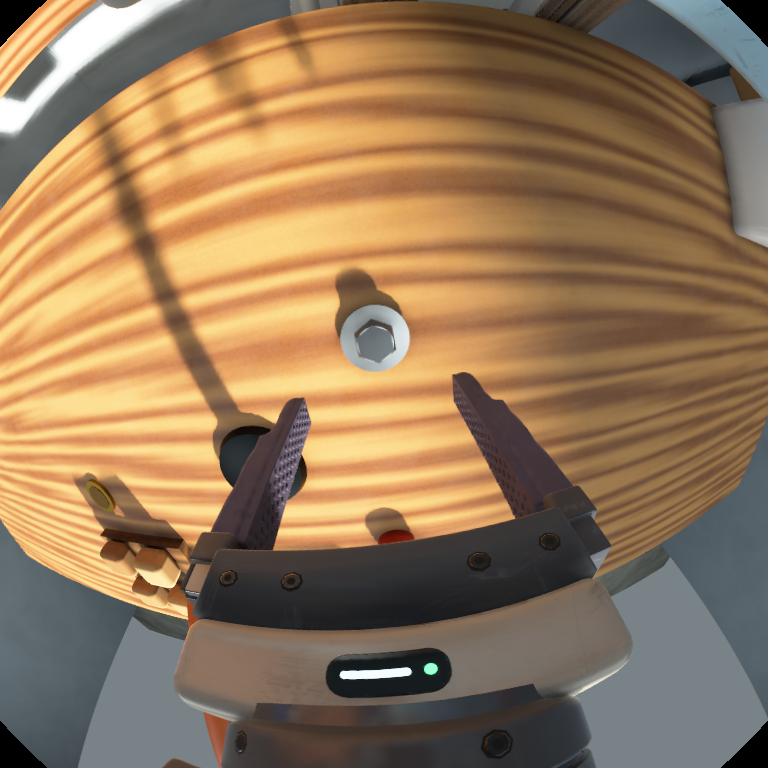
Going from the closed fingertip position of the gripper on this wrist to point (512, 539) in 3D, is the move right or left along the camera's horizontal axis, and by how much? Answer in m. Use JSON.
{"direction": "right", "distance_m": 0.028}

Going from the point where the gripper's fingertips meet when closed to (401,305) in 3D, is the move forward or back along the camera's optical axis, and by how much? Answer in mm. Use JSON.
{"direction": "forward", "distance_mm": 127}

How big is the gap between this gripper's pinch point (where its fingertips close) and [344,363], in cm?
15.4

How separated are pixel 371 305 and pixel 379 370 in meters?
0.07

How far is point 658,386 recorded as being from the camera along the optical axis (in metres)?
0.35

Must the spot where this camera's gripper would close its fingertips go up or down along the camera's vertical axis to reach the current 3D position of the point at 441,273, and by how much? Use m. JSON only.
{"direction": "up", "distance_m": 0.116}

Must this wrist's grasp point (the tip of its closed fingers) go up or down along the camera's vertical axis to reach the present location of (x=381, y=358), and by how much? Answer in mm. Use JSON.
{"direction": "up", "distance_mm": 32}

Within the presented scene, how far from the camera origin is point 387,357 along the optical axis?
0.935 feet

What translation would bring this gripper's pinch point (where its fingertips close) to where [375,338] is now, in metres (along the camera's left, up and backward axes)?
(0.005, 0.050, -0.110)

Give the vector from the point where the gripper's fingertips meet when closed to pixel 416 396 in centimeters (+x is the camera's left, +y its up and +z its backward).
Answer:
(-3.8, -0.5, -16.4)

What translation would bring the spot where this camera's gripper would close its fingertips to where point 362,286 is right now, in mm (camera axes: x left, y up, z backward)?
(18, 102, -118)

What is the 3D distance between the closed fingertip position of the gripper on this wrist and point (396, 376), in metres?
0.16

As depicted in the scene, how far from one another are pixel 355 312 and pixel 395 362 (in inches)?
2.52

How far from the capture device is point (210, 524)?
40.3 centimetres

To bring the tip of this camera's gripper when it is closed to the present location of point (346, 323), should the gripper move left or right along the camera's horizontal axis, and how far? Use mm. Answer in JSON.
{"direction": "left", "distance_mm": 34}

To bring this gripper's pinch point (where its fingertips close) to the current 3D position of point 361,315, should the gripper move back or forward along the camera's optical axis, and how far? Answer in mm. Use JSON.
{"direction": "forward", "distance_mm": 121}

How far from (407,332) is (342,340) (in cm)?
6.4

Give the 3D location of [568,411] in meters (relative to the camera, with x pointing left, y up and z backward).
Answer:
(-0.240, -0.036, -0.351)

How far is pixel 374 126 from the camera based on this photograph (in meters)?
0.22

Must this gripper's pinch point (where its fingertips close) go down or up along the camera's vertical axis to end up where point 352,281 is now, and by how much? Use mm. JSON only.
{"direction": "up", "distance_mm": 107}
